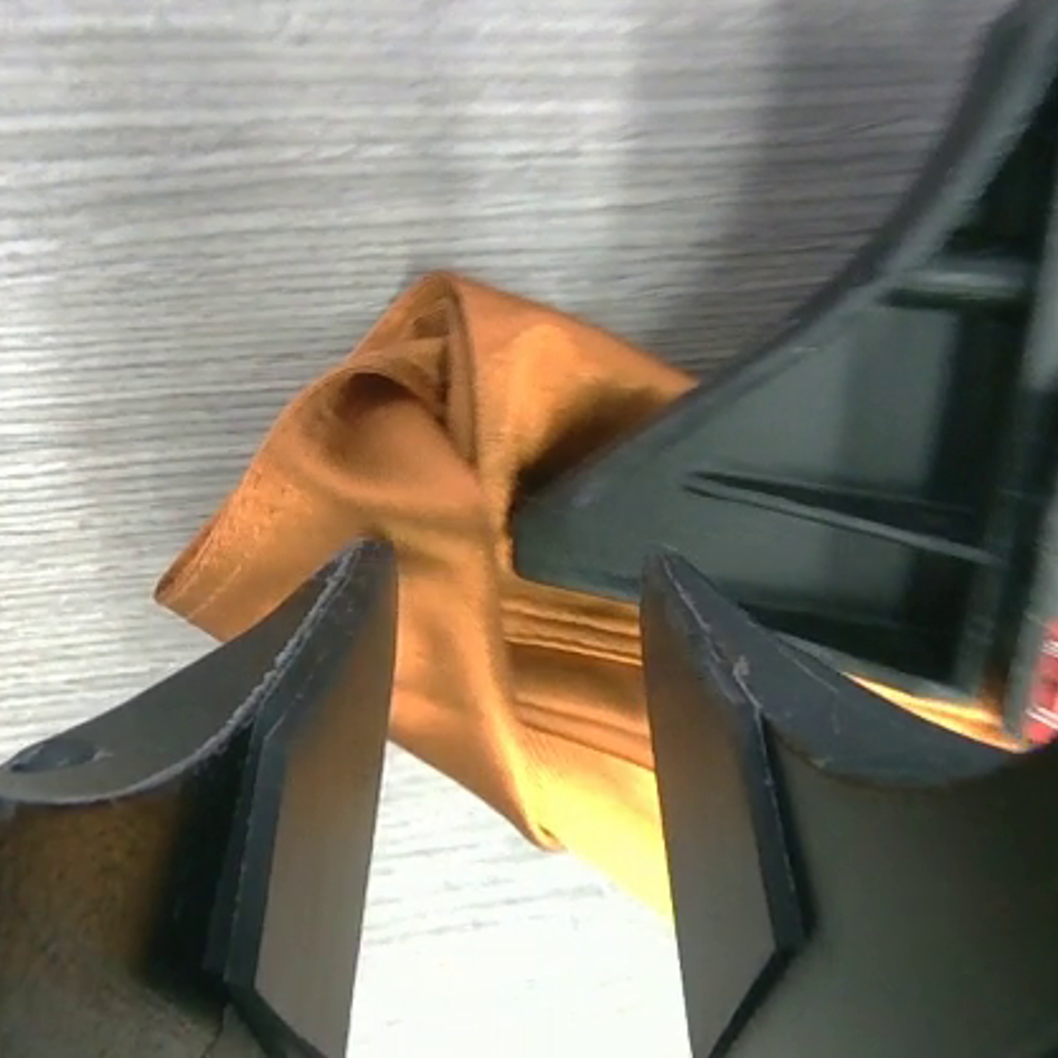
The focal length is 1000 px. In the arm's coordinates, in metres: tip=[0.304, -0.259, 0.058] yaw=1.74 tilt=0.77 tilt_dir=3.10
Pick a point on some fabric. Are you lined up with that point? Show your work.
Fabric: at (475, 391)
Spot straight below the gripper: (471, 519)
Error right in the image ~ -0.002 m
Error up in the image ~ 0.026 m
Image right, in the arm's axes = (cos(yaw), sin(yaw)) = (cos(1.74), sin(1.74)) = (-0.168, 0.986)
Image up, in the arm's axes = (-sin(yaw), cos(yaw)) = (-0.986, -0.168)
Move = error right * image right + error up * image up = -0.002 * (-0.168, 0.986) + 0.026 * (-0.986, -0.168) = (-0.025, -0.006) m
New position = tip + move = (0.304, -0.259) + (-0.025, -0.006) = (0.279, -0.265) m
Length of the move = sqrt((-0.025)**2 + (-0.006)**2) = 0.026 m
Lined up (within 0.02 m)? 0.026 >= 0.02, so no
